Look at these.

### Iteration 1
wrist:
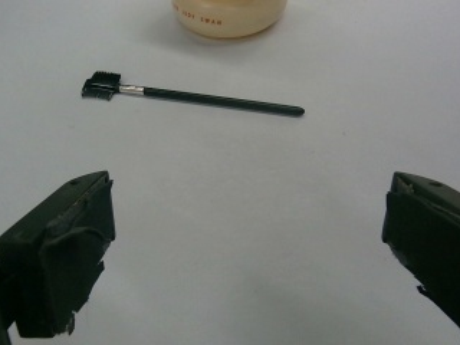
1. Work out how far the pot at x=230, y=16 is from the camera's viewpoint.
0.243 metres
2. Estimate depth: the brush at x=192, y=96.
0.222 metres

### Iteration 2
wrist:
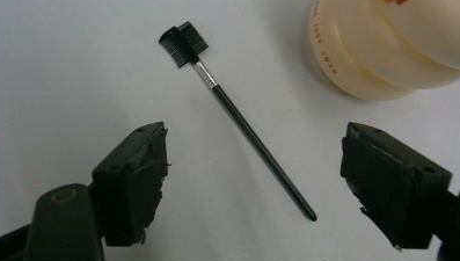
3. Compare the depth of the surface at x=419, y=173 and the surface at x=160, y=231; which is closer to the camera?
the surface at x=419, y=173
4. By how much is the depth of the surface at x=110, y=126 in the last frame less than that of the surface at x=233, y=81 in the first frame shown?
0.078 metres
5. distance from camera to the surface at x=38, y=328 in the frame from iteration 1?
0.063 metres

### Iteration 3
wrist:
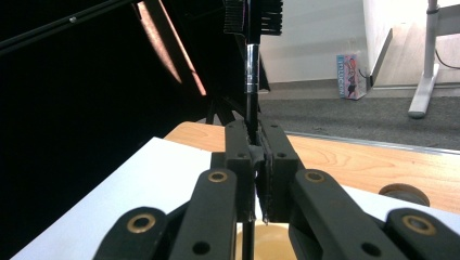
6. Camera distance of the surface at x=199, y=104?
1.554 metres

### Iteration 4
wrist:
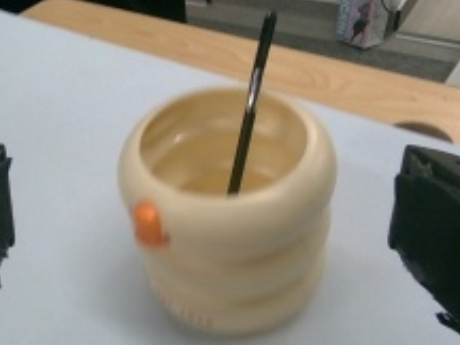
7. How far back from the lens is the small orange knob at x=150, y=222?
0.194 metres
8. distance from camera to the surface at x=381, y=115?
0.403 metres
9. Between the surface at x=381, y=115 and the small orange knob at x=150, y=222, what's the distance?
0.270 metres
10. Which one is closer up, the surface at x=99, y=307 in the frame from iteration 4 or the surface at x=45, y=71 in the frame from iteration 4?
the surface at x=99, y=307 in the frame from iteration 4
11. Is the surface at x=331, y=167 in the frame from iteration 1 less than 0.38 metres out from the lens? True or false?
true
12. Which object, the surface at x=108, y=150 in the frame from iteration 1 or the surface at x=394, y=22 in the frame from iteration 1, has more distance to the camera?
the surface at x=394, y=22 in the frame from iteration 1
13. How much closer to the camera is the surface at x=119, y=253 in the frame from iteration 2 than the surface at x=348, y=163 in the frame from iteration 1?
0.039 metres
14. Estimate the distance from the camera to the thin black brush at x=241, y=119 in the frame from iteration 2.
0.172 metres
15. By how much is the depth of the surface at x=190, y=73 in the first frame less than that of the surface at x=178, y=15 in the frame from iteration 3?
1.042 metres
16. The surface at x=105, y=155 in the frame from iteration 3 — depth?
1.106 metres
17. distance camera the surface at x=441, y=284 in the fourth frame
0.088 metres
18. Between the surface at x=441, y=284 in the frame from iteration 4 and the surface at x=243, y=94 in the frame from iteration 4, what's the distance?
0.170 metres
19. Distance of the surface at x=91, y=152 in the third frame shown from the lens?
1.059 metres
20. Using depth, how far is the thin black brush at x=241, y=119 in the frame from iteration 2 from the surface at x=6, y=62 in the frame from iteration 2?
0.148 metres
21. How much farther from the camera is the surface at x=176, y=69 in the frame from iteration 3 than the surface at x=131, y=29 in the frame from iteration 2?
1.231 metres
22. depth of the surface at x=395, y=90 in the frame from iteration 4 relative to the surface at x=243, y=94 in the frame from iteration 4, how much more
0.182 metres
